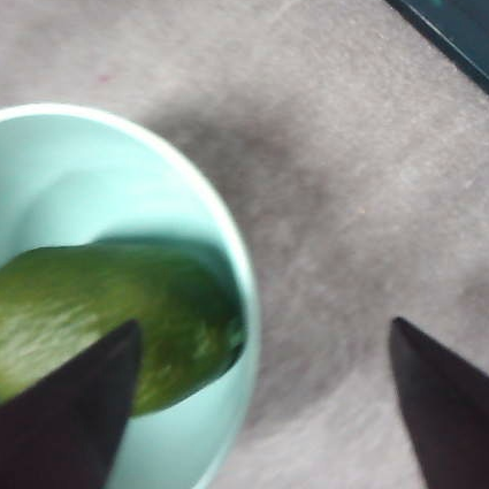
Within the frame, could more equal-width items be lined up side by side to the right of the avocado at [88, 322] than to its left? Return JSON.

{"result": "yes"}

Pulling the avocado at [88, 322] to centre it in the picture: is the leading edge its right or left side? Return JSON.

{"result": "right"}

